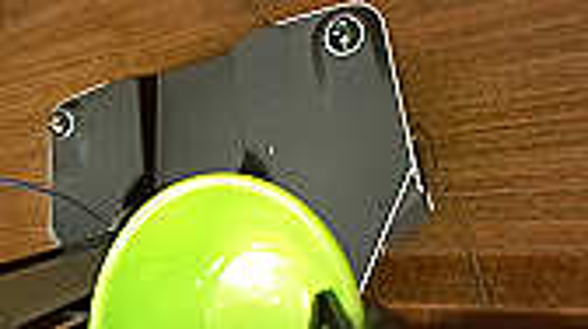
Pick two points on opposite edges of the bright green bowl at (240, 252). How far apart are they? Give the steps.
Actual size ~ 10.5 cm
Opposite edges: (110, 252), (341, 252)
Size in the image = 341 - 110 = 231 px
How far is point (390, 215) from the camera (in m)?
0.395
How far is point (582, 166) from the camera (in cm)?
49.6
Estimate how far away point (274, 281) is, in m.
0.171
